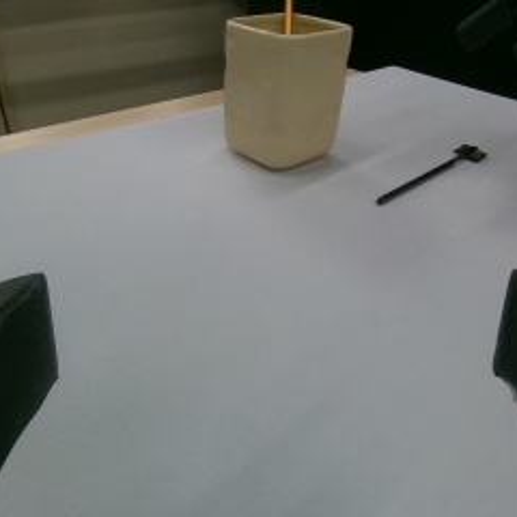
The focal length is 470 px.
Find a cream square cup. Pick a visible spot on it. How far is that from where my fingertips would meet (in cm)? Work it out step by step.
Where the fingertips would meet: at (269, 289), depth ≈ 11.4 cm
Cream square cup: at (287, 70), depth ≈ 35.0 cm
Ahead = object depth - fingertip depth = 35.0 - 11.4 = 23.6 cm
Right of the fingertips ≈ 3.4 cm
Down from the fingertips ≈ -14.9 cm
Straight-line distance = √(ahead² + right² + down²) = √(23.6² + 3.4² + (-14.9)²) = 28.1 cm
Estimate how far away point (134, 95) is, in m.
1.66
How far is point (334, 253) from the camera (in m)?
0.31
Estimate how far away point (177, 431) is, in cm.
20.1
